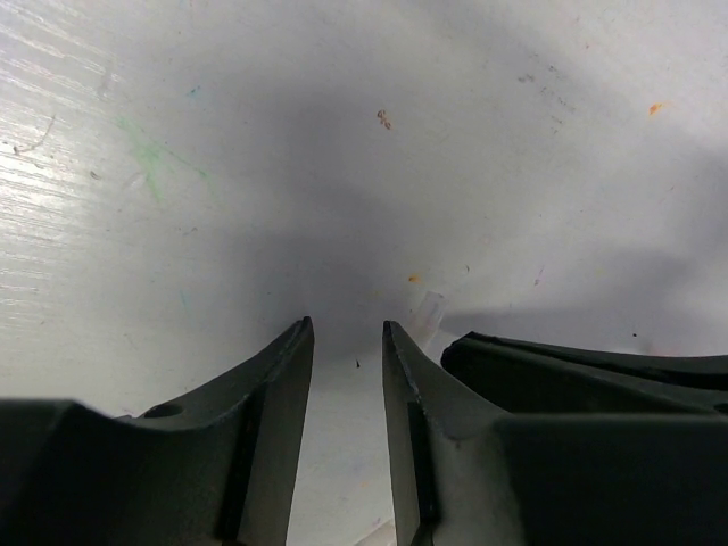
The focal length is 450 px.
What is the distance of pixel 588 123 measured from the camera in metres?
0.15

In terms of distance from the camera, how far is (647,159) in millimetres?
172

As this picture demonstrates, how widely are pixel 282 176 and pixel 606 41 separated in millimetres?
113

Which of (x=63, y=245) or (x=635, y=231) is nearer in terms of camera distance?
(x=63, y=245)

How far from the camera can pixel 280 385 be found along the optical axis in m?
0.09

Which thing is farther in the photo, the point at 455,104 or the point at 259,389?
the point at 455,104

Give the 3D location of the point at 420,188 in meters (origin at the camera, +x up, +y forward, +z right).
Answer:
(0.028, 0.143, 0.019)

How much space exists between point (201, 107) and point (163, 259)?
0.04 m

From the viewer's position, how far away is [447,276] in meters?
0.16

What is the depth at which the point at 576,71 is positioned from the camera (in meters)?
0.14

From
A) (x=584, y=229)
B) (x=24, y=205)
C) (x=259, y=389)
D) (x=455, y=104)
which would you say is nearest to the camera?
(x=259, y=389)

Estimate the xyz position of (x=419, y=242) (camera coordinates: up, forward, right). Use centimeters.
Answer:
(1.1, 15.2, 1.9)

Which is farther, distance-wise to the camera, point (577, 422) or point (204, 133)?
point (204, 133)

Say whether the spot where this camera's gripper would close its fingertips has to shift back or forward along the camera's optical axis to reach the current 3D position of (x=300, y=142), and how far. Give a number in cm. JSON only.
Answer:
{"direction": "back", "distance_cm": 2.6}

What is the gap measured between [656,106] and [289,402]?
0.17 m

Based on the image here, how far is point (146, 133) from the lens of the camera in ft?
0.36

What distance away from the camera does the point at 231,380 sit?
0.302ft

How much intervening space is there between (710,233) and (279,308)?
203 millimetres

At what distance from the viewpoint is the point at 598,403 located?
12.2cm

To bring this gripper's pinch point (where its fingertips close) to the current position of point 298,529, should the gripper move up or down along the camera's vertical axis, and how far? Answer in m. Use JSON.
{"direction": "down", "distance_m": 0.097}

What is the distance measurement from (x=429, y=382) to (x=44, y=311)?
0.10 m

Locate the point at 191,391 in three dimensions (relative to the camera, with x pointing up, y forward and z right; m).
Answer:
(-0.023, 0.086, -0.033)

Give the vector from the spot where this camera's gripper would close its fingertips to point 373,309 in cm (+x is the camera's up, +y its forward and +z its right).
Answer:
(0.6, 0.9, 1.0)

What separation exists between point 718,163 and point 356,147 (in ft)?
0.54

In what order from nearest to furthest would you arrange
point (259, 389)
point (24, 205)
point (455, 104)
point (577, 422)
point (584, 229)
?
point (577, 422) → point (259, 389) → point (24, 205) → point (455, 104) → point (584, 229)

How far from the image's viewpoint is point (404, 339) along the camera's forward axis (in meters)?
0.12

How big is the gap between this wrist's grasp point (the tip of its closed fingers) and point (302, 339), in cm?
2.9
